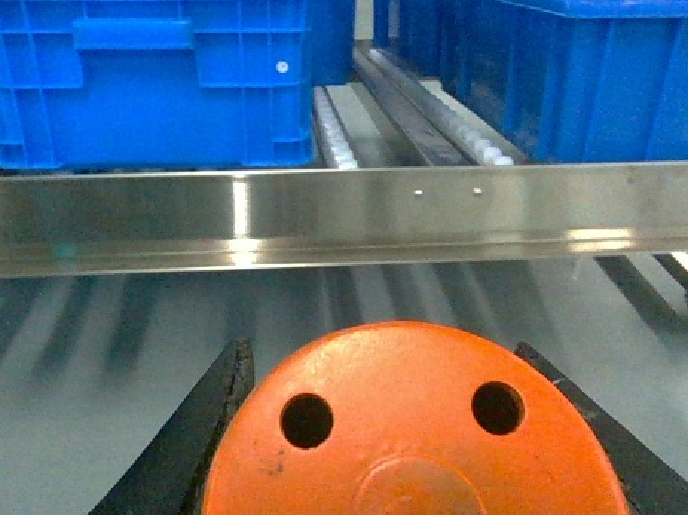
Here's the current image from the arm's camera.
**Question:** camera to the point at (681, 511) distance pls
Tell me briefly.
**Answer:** Approximately 6.6 cm.

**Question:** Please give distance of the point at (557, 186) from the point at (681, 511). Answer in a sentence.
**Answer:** It comes to 55.2 cm.

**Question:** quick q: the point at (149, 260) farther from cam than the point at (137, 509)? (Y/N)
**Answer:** Y

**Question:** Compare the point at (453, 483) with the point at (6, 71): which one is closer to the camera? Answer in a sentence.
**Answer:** The closer one is the point at (453, 483).

